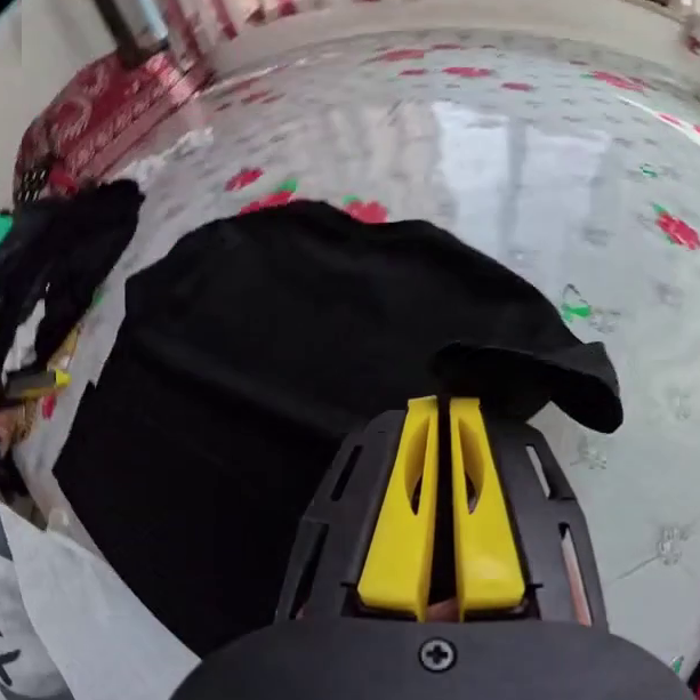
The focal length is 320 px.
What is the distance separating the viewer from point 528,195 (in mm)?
424

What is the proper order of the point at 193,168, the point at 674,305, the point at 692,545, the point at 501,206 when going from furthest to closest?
the point at 193,168 > the point at 501,206 > the point at 674,305 > the point at 692,545

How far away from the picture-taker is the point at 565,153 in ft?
1.54

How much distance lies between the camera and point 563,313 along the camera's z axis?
0.31 metres

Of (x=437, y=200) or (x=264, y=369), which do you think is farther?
(x=437, y=200)

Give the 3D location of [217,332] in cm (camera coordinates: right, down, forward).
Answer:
(-18.1, -2.8, 43.3)

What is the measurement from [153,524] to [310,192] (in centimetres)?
55.7

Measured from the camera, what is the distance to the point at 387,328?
361 mm

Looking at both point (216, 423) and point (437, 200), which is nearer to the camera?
point (216, 423)

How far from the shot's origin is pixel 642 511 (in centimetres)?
19.0

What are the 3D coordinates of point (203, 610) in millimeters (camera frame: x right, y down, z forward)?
(-181, 267, 266)

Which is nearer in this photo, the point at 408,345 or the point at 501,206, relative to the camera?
the point at 408,345

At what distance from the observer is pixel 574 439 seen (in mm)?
245

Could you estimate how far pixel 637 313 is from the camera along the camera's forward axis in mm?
285

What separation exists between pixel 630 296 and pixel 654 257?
0.352 feet

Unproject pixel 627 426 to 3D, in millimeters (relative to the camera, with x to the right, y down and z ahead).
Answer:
(273, 66, 233)

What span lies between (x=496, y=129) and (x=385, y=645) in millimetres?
778

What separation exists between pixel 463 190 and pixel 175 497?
58.0cm

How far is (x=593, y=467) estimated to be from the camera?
226 millimetres

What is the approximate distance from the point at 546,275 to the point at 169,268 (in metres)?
0.58

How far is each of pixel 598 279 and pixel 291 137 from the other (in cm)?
74.9

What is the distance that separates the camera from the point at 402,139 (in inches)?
23.20

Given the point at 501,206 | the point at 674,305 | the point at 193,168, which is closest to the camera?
the point at 674,305
